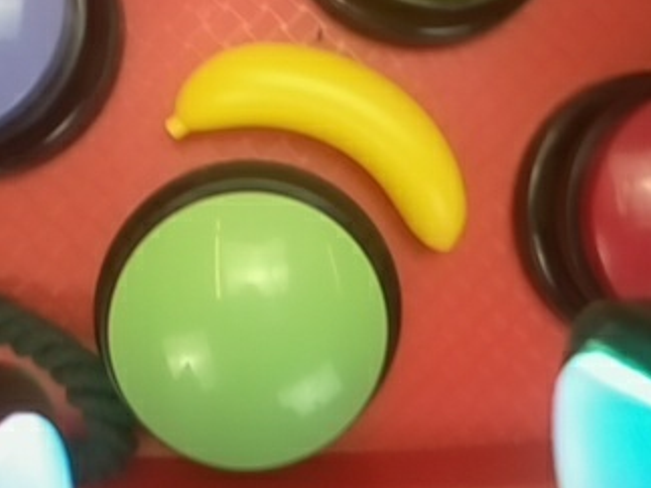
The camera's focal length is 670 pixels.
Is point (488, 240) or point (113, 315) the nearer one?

It looks like point (113, 315) is nearer.

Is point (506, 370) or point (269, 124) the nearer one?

It looks like point (269, 124) is nearer.

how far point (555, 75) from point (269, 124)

The distance is about 3.7 in.

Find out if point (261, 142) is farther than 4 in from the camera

Yep.

